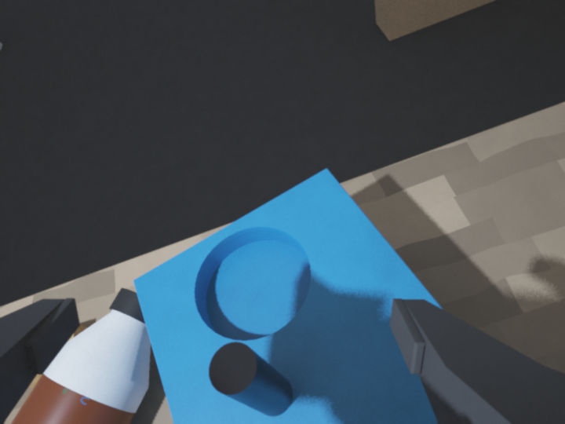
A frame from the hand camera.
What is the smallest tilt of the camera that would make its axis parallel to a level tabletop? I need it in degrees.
53
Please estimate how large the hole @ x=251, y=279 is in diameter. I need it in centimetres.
5.5
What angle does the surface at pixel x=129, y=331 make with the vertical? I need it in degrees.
38
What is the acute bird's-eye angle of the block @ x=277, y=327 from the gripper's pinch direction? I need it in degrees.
63
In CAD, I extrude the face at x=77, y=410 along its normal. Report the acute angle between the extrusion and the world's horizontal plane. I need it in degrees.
54
